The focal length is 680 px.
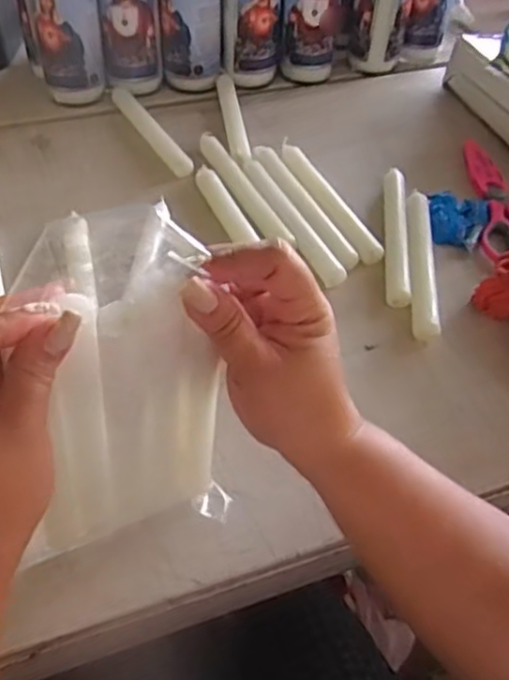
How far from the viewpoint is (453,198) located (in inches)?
28.59

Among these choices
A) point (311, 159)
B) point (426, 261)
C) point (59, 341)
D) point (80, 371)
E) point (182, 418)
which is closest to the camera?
point (59, 341)

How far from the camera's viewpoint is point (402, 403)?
1.790 feet

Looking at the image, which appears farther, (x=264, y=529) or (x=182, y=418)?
(x=264, y=529)

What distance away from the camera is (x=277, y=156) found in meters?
0.746

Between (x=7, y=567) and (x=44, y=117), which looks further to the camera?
(x=44, y=117)

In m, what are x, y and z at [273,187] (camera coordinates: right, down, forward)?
(0.019, -0.158, 0.703)

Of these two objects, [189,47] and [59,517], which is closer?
[59,517]

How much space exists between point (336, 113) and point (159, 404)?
0.589 meters

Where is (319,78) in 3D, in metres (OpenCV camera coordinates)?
(0.087, -0.351, 0.913)

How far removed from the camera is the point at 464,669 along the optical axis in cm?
35.6

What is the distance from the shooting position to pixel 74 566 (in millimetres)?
438

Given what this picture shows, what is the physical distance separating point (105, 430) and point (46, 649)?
156 millimetres

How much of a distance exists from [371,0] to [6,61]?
494mm

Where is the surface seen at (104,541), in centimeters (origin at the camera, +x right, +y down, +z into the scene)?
(-9.8, 13.1, 44.6)

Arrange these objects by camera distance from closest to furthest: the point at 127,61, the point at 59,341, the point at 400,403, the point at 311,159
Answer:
the point at 59,341 < the point at 400,403 < the point at 311,159 < the point at 127,61

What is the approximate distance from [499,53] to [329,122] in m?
0.239

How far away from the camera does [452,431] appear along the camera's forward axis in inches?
20.95

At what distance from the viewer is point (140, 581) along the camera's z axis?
43.9 cm

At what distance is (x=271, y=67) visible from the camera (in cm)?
89.7

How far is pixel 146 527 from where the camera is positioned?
1.481 ft

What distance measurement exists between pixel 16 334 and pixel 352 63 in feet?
2.621

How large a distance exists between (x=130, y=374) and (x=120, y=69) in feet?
2.074
